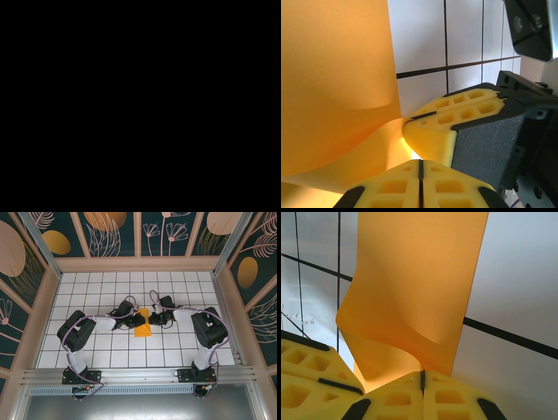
pixel (401, 319) or the tiles seen at (510, 277) nearer to camera
Answer:
The tiles seen at (510, 277) is the nearer one.
Distance between pixel (412, 281) and the tiles seen at (510, 277) please
Use inches. Round it.
Answer:
2 inches
I'd like the distance from the camera to pixel (416, 357). Use inches. Round it.
Answer:
4 inches from the camera.
is pixel (401, 234) more distant from the lens than pixel (495, 264)
Answer yes or no.
Answer:
yes
